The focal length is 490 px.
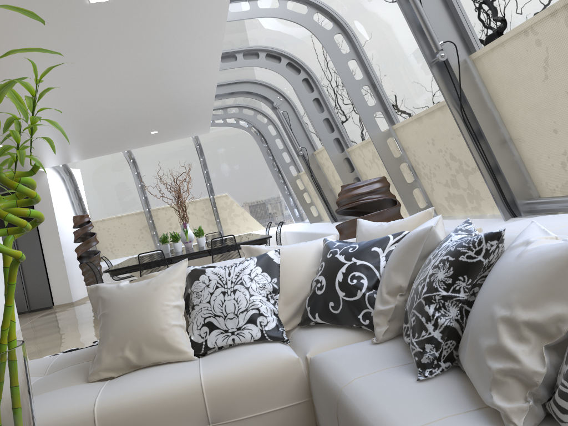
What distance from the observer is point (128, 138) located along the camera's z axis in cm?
883

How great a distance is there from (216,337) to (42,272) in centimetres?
933

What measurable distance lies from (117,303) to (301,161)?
578cm

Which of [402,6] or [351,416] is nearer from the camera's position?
[351,416]

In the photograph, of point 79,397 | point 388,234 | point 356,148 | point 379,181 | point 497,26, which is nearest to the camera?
point 79,397

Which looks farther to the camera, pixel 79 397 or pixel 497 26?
pixel 497 26

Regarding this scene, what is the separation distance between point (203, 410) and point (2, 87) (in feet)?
5.05

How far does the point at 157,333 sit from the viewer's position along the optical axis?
8.03 feet

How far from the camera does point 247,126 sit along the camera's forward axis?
10.8m

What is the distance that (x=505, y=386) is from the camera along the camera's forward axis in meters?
1.24

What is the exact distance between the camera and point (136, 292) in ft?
8.43

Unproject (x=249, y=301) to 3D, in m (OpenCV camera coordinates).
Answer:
(-0.18, 0.45, 2.53)

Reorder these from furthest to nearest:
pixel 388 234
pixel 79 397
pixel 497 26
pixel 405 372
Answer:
pixel 497 26 → pixel 388 234 → pixel 79 397 → pixel 405 372

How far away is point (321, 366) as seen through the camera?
2057 millimetres

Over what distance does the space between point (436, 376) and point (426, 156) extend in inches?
133

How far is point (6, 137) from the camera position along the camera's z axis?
1069 millimetres

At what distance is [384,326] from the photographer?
2083 millimetres

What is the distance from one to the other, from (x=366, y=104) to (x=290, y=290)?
2900 millimetres

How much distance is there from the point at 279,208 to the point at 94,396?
31.0 feet

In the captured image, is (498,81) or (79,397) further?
(498,81)

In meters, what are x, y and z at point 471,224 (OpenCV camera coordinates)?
(0.77, 0.05, 2.02)

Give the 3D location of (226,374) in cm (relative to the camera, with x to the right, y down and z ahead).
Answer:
(-26, 72, 220)

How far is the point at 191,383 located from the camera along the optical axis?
217 cm
